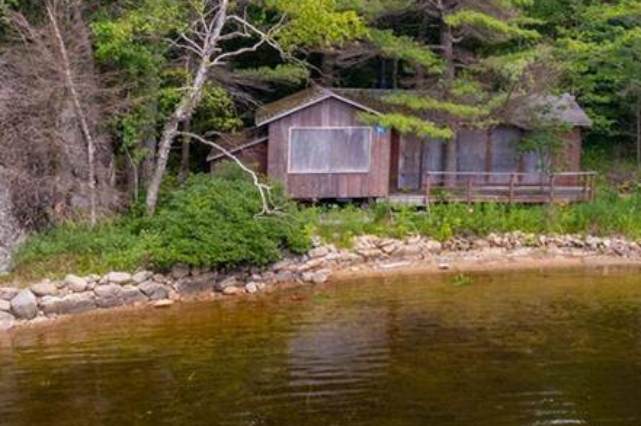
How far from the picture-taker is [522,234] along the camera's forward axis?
66.7 feet

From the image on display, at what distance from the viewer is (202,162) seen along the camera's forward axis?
22448 millimetres

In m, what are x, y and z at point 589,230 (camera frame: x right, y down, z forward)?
(7.43, 0.48, 20.85)

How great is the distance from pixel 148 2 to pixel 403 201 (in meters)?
8.14

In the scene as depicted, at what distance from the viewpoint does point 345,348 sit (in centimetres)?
1292

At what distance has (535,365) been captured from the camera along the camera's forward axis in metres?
11.9

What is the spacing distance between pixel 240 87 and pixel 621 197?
11.8 meters

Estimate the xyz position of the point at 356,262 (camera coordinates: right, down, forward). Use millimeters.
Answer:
(907, 1145, 18487)

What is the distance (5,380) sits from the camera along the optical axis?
11.7 meters

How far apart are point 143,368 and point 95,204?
6510 millimetres

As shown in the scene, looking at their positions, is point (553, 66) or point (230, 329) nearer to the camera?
point (230, 329)

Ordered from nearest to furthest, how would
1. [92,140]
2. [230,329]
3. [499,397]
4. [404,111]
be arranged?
[499,397] < [230,329] < [92,140] < [404,111]

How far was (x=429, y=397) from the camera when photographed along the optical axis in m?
10.6

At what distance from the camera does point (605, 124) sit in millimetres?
24393

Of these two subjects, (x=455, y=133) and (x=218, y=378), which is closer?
(x=218, y=378)

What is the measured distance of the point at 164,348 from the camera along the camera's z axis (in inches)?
508

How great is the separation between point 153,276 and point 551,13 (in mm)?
16657

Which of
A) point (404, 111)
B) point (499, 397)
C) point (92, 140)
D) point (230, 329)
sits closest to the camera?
point (499, 397)

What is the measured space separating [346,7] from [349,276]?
24.2 feet

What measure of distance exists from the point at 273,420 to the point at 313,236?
9.11m

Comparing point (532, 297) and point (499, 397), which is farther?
point (532, 297)

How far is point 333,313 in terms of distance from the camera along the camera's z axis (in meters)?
15.0

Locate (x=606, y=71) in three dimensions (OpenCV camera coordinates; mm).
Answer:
(8649, -4254, 22541)
